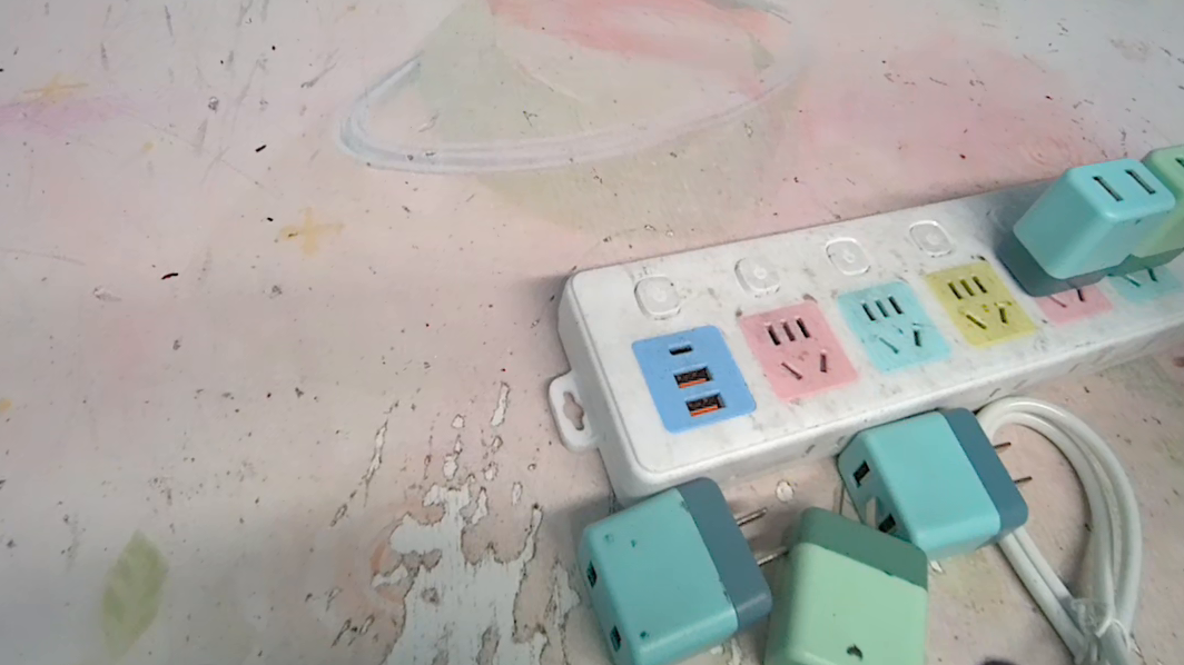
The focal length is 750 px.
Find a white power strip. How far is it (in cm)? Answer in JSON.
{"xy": [749, 349], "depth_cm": 26.8}
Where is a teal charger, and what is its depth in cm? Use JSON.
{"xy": [668, 567], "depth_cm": 22.1}
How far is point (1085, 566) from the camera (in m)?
0.270
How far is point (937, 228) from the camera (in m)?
0.321
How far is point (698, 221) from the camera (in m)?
0.347
